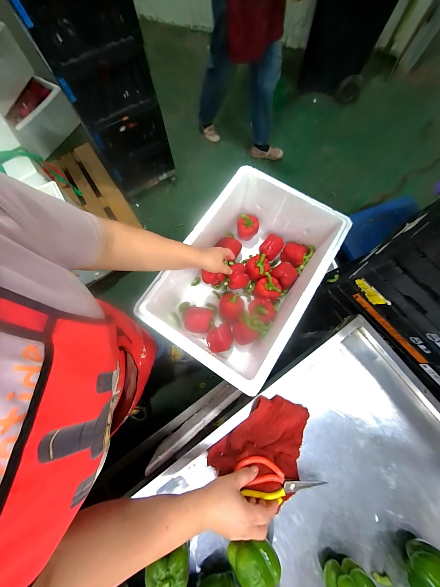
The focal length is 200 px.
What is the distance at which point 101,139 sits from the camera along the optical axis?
106.3cm

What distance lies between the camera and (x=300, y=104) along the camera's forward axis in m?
1.629

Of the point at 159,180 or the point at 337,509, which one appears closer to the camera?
the point at 337,509

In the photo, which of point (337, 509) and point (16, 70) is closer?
point (337, 509)

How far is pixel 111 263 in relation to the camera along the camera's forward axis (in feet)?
1.242

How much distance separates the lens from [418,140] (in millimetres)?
1560

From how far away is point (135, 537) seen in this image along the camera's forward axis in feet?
0.943

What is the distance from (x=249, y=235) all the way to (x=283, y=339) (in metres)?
0.385

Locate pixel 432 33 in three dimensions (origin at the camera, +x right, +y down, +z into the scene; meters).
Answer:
(1.555, -1.904, 1.489)

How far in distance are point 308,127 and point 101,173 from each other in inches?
60.98

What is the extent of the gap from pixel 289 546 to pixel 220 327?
48.6 centimetres

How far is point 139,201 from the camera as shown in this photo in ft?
4.576

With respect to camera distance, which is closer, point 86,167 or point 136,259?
point 136,259

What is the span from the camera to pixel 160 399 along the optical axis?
3.845 ft

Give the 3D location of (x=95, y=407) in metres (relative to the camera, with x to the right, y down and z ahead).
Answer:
(-0.139, 0.127, 0.227)

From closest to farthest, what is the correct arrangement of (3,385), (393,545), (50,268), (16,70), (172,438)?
(3,385), (50,268), (393,545), (172,438), (16,70)

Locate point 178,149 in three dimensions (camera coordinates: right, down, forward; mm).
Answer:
(-299, -1046, 1483)

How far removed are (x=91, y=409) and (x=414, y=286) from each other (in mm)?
550

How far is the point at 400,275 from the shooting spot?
0.394 meters

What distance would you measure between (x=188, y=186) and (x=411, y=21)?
2.041 meters

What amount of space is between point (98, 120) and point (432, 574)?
1.734m

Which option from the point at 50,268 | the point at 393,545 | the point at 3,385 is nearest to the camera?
the point at 3,385

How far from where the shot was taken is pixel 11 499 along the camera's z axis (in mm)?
156
